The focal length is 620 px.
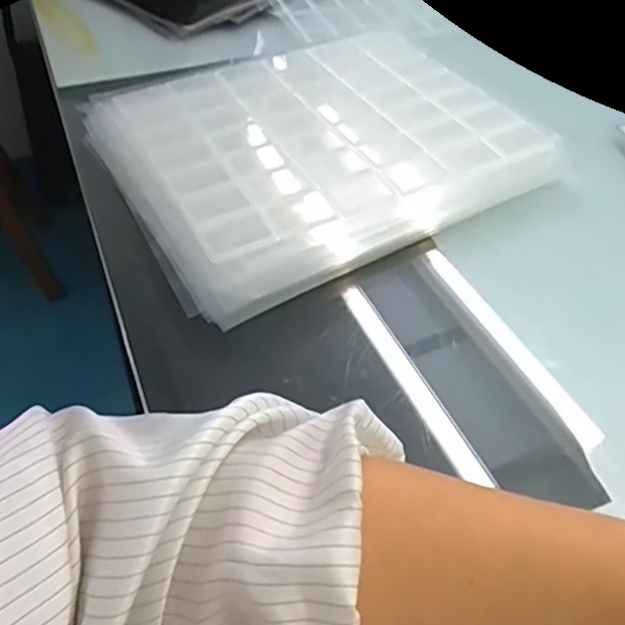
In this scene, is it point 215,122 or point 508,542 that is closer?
point 508,542

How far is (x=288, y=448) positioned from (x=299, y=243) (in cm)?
17.0

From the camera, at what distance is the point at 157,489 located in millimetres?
187

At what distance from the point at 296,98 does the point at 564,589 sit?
387 mm

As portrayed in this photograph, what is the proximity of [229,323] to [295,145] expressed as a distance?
5.85 inches

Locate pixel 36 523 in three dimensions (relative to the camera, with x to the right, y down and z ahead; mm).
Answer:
(-81, 62, 182)

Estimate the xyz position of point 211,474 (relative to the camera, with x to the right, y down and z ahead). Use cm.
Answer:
(-3.3, 5.2, 20.0)

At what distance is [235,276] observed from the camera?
34.1 cm

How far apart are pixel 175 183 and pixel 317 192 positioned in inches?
3.54

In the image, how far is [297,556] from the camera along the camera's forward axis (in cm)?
17.7

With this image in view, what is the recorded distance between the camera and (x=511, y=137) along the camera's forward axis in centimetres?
43.2

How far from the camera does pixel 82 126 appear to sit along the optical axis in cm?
46.4

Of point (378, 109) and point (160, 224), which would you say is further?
point (378, 109)

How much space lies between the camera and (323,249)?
0.359m

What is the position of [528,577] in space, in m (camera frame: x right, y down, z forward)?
(0.063, 0.077, 0.180)

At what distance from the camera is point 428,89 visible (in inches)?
18.78

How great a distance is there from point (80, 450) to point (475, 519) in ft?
0.414

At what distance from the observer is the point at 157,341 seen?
33.5 centimetres

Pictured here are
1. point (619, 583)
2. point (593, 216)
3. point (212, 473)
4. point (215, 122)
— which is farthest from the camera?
point (215, 122)

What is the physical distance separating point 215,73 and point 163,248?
21.0 centimetres

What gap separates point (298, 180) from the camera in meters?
0.390

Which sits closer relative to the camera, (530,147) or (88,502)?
(88,502)

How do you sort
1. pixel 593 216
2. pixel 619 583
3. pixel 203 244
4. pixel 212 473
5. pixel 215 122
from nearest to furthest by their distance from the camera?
pixel 619 583 → pixel 212 473 → pixel 203 244 → pixel 593 216 → pixel 215 122
